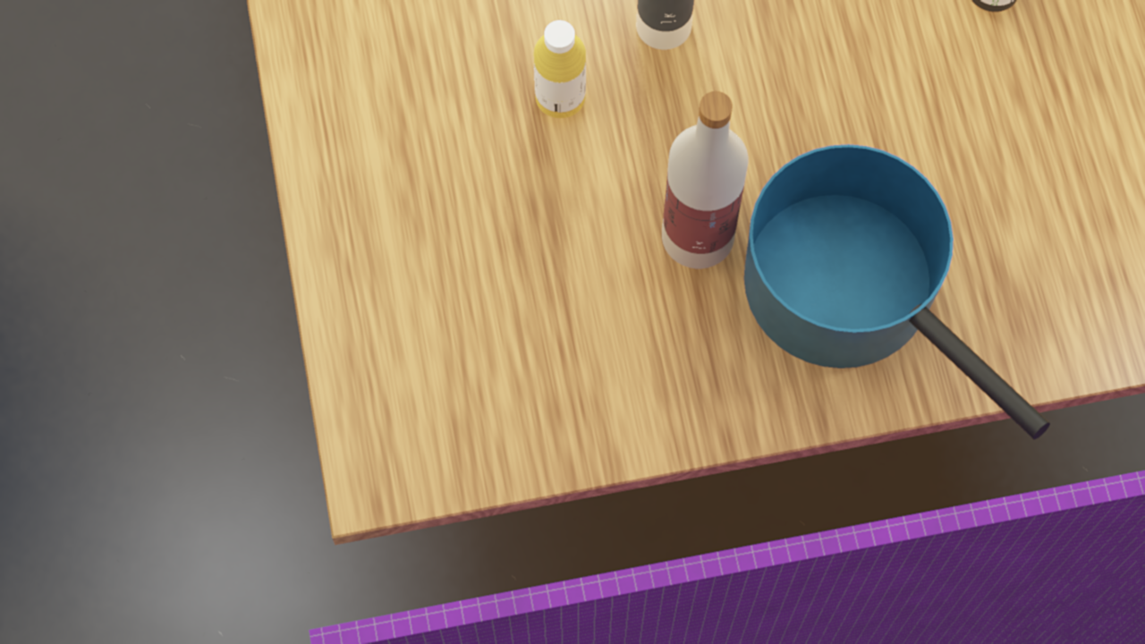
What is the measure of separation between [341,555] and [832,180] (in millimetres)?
904

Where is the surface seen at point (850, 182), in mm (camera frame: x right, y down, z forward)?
(286, -144, 2176)

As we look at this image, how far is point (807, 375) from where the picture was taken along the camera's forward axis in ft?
7.026

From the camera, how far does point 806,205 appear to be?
2.203m

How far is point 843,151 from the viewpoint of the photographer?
2.113 meters

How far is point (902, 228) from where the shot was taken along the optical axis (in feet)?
7.197

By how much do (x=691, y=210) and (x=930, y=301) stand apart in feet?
0.820

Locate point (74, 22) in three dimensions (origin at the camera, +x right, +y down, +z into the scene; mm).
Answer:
(-706, -424, 2991)

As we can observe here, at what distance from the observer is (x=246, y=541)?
107.31 inches

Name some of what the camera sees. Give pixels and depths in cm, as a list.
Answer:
- pot [859, 266]: 217.9 cm

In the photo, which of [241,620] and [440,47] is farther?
[241,620]

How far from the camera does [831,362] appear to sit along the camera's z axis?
2129 mm

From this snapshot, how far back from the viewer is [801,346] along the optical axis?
211.1 cm

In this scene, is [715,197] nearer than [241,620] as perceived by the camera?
Yes

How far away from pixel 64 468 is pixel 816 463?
38.71 inches

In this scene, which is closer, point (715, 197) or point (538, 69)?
point (715, 197)

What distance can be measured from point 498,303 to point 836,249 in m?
0.354

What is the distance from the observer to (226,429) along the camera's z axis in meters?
2.779
